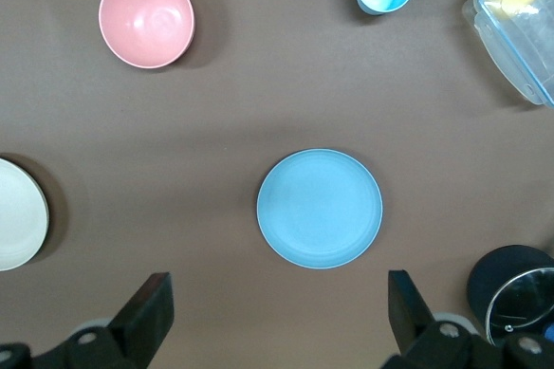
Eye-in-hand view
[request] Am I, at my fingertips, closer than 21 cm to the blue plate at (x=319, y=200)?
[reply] no
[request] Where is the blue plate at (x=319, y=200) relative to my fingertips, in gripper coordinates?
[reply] 3.7 cm to the right, 8.6 cm down, 43.3 cm forward
